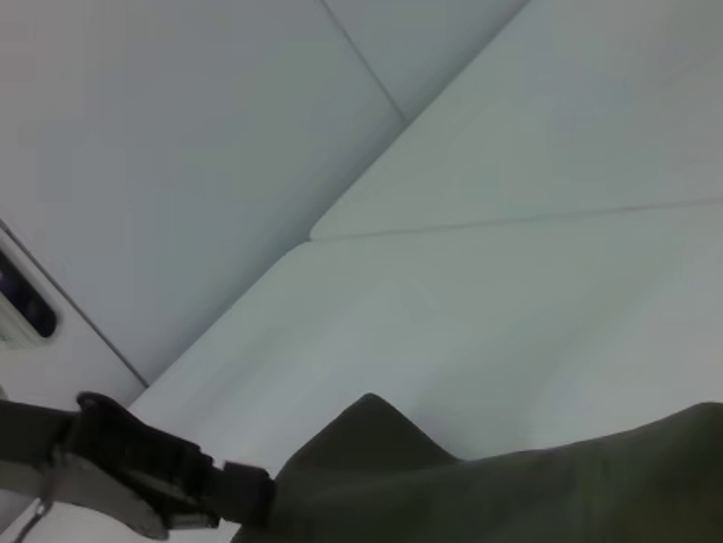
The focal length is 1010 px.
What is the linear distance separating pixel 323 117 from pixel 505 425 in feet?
1.88

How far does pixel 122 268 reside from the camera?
0.92 meters

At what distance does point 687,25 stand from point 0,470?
62.0 centimetres

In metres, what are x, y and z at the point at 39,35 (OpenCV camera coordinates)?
(-0.282, -0.206, 0.879)

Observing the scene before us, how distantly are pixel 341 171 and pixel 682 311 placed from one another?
581 millimetres

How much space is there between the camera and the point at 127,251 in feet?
3.04

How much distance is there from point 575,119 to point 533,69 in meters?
0.18

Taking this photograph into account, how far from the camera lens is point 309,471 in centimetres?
55.0

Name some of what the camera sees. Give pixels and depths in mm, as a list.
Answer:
- shirt (558, 532): 412 mm

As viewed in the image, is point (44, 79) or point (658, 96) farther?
point (44, 79)

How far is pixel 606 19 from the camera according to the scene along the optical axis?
3.101 feet

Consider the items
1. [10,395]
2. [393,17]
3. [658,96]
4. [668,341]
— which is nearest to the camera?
[668,341]

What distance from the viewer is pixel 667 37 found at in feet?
2.69

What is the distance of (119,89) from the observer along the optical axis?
3.014ft

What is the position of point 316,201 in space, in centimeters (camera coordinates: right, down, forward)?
(-4.6, -7.2, 103.2)

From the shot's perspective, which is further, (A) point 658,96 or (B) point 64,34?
(B) point 64,34

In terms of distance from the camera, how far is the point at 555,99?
86.4 cm

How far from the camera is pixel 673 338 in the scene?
499mm
